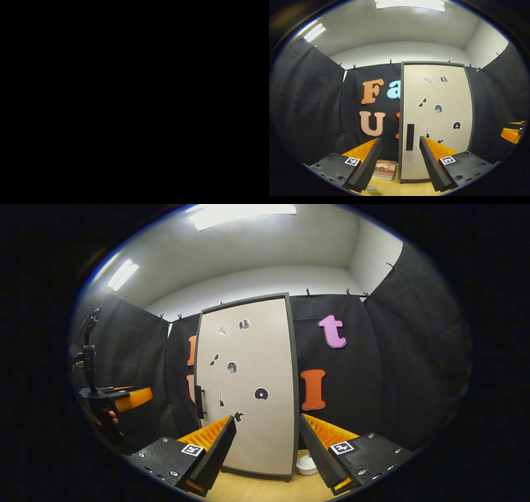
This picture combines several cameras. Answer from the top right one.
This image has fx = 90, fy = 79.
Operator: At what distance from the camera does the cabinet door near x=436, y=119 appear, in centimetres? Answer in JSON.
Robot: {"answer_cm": 35.1}
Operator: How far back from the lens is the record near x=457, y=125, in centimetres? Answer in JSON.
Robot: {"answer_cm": 32.3}
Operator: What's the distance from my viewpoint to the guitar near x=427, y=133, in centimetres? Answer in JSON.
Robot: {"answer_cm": 34.2}
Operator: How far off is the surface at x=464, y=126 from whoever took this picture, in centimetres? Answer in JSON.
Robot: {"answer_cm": 30.8}
